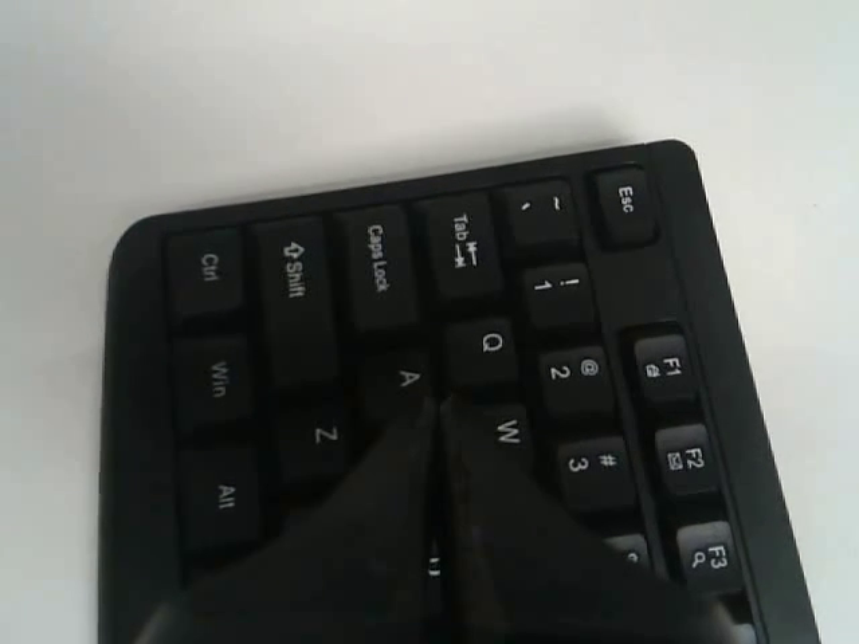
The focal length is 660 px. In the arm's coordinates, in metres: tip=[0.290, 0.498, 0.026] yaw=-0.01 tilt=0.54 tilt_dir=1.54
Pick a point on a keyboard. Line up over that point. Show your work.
Keyboard: at (336, 289)
Spot straight below the gripper: (430, 468)
Error right in the image: about -0.021 m
Error up in the image: about 0.038 m
Image right, in the arm's axes = (cos(yaw), sin(yaw)) = (cos(-0.01), sin(-0.01)) = (1.000, -0.010)
Image up, in the arm's axes = (-sin(yaw), cos(yaw)) = (0.010, 1.000)
Move = error right * image right + error up * image up = -0.021 * (1.000, -0.010) + 0.038 * (0.010, 1.000) = (-0.021, 0.038) m
New position = tip + move = (0.290, 0.498) + (-0.021, 0.038) = (0.269, 0.536) m
Length of the move = sqrt((-0.021)^2 + 0.038^2) = 0.043 m
Lined up before the move (within 0.02 m)? 0.043 >= 0.02, so no
